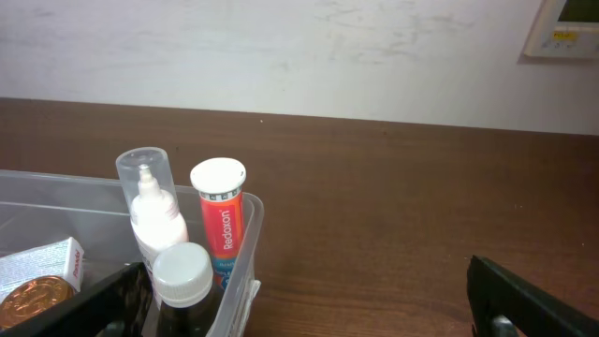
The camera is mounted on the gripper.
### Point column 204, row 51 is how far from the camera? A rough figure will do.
58 centimetres

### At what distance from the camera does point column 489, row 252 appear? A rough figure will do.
33 centimetres

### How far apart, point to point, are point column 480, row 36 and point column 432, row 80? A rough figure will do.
10 centimetres

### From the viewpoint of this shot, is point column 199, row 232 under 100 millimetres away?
nope

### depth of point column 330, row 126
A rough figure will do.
59 centimetres

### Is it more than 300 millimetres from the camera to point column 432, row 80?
yep

